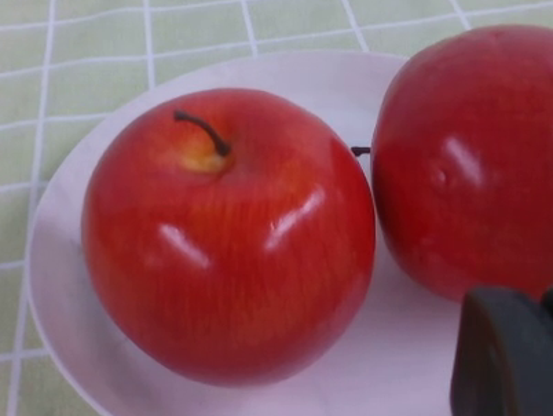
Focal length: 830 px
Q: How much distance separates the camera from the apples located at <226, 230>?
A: about 0.199 m
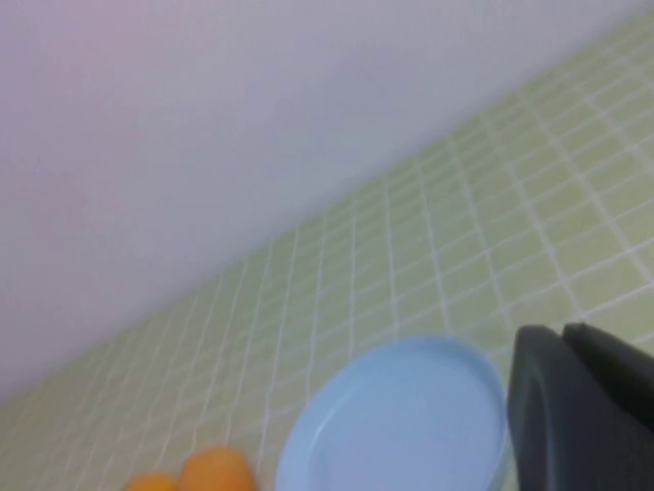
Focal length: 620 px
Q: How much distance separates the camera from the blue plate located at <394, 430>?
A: about 0.468 m
